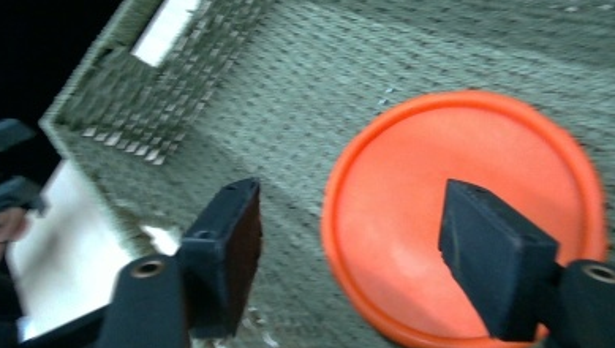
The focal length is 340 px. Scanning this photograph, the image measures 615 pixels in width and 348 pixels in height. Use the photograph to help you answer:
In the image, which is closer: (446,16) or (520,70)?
(520,70)

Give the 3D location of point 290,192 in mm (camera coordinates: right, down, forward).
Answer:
(-14, 15, 279)

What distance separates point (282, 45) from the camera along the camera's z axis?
13.51 inches

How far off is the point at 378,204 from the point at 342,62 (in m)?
0.14

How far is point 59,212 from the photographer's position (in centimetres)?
49.0

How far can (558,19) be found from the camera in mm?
211

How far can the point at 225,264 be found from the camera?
0.07 meters

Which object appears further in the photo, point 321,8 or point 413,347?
point 321,8

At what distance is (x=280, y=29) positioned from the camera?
1.156 feet

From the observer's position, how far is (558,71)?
0.665ft

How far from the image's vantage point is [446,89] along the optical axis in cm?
23.7

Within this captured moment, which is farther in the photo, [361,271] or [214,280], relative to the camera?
[361,271]

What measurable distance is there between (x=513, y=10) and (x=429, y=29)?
5.6cm

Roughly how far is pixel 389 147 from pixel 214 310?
0.17 metres

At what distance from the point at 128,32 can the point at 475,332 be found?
1.090ft

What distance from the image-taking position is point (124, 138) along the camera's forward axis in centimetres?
33.0

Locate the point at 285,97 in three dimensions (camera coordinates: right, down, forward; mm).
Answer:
(-20, -70, 317)

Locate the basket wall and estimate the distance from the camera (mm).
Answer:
(141, 106), 328 mm
